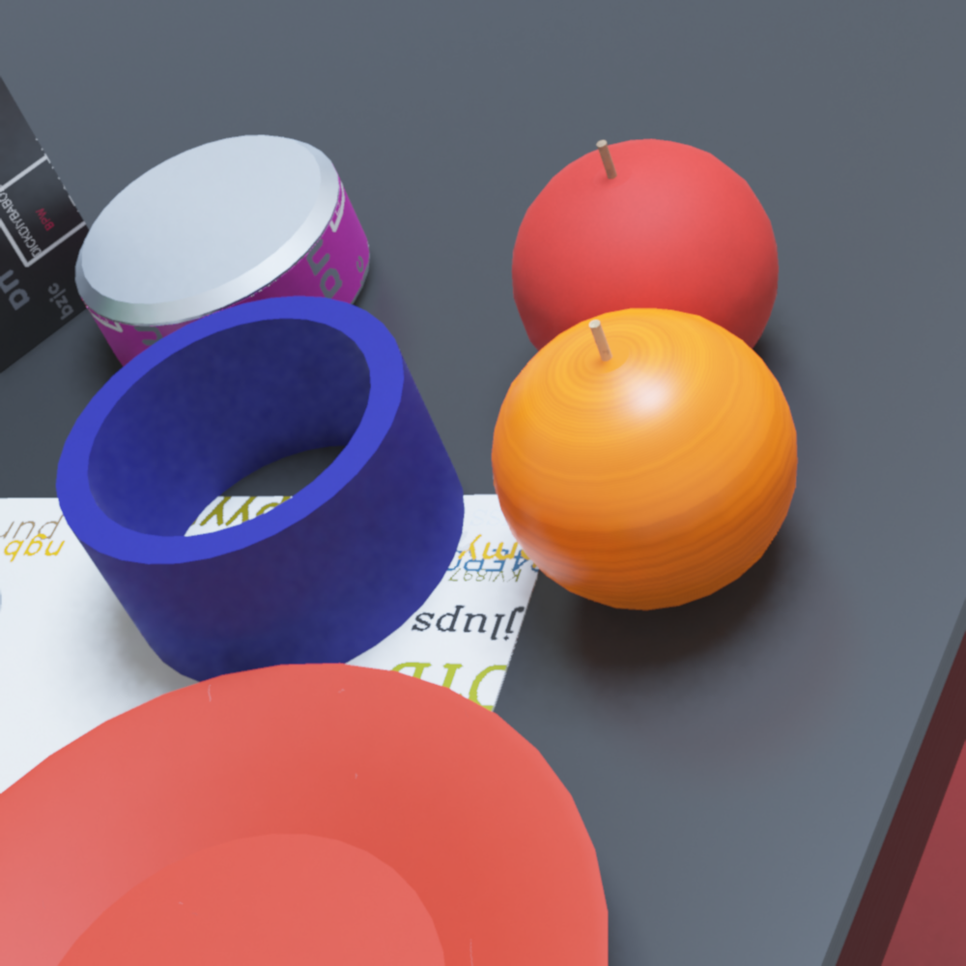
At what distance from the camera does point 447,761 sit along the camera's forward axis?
1.416 ft

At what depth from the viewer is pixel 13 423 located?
0.598 metres

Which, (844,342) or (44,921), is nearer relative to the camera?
(44,921)

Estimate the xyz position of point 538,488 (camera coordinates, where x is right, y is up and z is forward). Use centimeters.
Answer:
(1.2, -0.1, 42.9)

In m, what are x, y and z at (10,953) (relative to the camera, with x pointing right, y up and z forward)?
(-0.107, -0.106, 0.440)

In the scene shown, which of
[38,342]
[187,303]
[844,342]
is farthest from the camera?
[38,342]

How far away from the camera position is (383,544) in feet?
1.543

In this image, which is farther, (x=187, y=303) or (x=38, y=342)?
(x=38, y=342)

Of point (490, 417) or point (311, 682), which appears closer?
point (311, 682)

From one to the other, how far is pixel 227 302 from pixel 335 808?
0.171m

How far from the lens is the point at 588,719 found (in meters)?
0.447

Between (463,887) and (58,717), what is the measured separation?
13.9 centimetres

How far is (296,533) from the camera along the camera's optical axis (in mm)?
453

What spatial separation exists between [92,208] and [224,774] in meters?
0.281

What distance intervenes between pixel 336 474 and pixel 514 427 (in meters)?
0.047

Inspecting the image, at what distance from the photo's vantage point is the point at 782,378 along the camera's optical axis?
505 mm

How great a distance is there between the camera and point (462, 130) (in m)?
0.633

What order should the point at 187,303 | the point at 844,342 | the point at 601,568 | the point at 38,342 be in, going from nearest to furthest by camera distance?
the point at 601,568, the point at 844,342, the point at 187,303, the point at 38,342

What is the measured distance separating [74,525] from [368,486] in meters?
0.075

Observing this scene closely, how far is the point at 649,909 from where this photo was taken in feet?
1.333

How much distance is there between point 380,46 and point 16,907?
355 millimetres

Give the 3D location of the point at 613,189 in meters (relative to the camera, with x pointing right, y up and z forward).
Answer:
(0.032, 0.072, 0.477)

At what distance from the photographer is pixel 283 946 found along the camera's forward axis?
1.389ft
